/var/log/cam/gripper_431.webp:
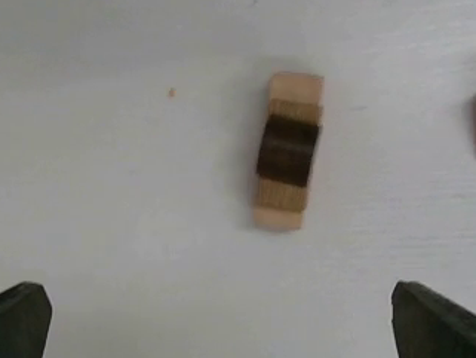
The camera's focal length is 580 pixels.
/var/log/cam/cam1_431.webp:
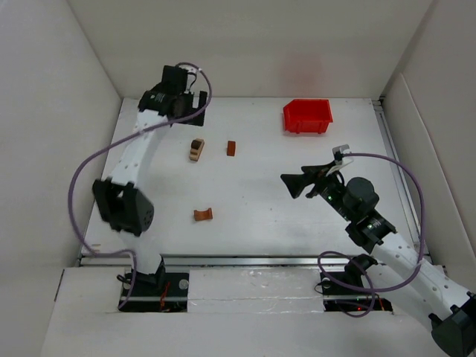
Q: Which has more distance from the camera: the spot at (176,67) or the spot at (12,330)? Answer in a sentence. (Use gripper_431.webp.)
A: The spot at (176,67), it's more distant.
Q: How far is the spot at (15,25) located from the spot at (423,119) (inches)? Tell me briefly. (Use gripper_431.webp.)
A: Somewhere around 11.1 inches.
